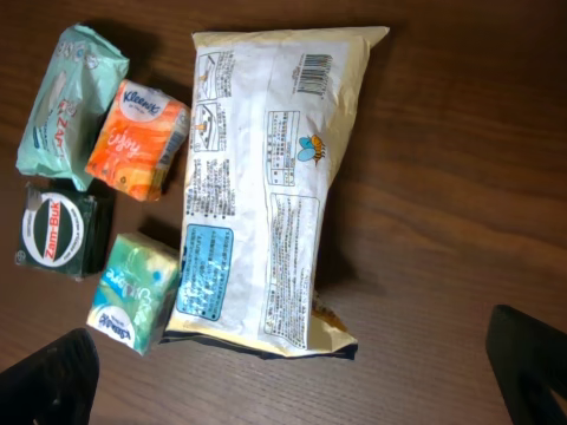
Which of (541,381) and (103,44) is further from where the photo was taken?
(103,44)

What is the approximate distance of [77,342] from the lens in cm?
8.7

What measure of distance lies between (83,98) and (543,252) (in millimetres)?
323

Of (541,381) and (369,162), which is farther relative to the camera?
(369,162)

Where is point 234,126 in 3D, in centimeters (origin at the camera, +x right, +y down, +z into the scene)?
(-3.0, -5.2, 23.4)

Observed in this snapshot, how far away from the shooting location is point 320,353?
214 millimetres

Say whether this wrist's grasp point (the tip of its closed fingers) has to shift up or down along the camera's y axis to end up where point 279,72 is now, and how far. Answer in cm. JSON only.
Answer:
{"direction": "up", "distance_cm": 11.4}

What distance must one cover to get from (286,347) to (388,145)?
0.146 m

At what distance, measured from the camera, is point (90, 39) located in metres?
0.271

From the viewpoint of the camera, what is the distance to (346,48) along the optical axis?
8.31 inches

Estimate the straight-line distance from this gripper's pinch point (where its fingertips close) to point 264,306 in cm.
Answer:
13.7

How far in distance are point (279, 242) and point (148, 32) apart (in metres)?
0.201

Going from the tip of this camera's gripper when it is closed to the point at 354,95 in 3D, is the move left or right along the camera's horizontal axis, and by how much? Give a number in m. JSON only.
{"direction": "right", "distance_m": 0.042}

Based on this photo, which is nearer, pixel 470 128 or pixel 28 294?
pixel 470 128

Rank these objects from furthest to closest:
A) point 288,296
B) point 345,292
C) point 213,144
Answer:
1. point 345,292
2. point 213,144
3. point 288,296

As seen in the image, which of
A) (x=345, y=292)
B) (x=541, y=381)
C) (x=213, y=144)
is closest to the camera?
(x=541, y=381)

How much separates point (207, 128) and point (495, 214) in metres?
0.193

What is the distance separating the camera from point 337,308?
0.267m

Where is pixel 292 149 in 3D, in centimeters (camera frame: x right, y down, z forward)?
(0.5, -3.4, 20.7)

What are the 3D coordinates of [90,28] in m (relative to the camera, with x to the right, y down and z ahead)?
(-0.140, -0.134, 0.275)

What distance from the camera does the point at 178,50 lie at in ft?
0.947

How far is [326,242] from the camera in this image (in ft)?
0.881

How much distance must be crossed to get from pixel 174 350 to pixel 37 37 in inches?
11.09

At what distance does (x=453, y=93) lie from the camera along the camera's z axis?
25.0 cm

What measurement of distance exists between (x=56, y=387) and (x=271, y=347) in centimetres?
15.8

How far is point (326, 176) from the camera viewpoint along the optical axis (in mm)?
206

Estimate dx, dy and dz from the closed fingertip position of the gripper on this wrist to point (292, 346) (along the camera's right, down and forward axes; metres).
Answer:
(0.006, 0.041, 0.121)
